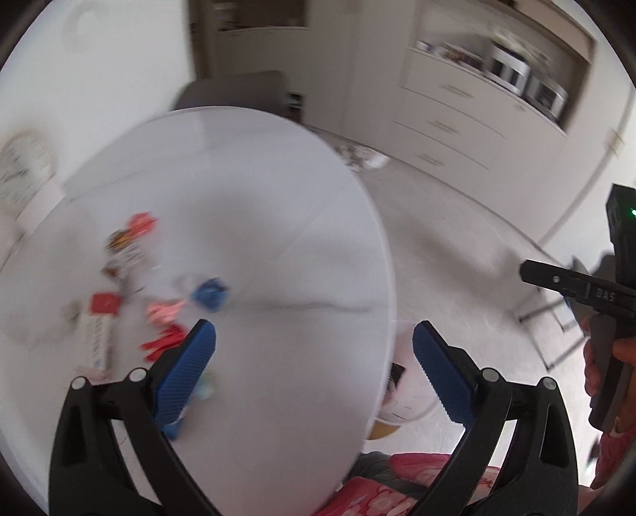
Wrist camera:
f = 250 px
Tell me the distance from the viewpoint to the surface at (351, 85).
1) 1.52 m
2) 0.72 m
3) 2.20 m
4) 1.05 m
1

So how far away from us is the surface at (412, 151) in this picture?
1) 0.55 m
2) 1.66 m
3) 2.89 m
4) 0.95 m
2

How far back from the surface at (495, 373) is the surface at (436, 226) along the optical axis?
1) 2.66 m
2) 0.73 m
3) 1.39 m
4) 5.09 m
3

